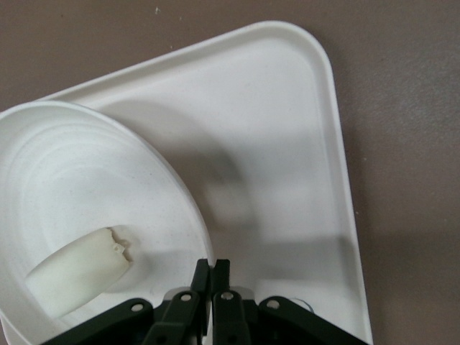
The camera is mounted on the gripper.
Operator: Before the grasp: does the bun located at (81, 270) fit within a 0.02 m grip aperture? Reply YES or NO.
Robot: NO
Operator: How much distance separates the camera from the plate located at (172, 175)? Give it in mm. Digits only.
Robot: 155
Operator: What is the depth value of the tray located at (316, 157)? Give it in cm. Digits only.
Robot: 15.4
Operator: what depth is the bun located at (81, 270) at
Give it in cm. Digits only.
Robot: 16.5
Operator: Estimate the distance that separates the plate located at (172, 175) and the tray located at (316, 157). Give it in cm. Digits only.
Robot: 8.0
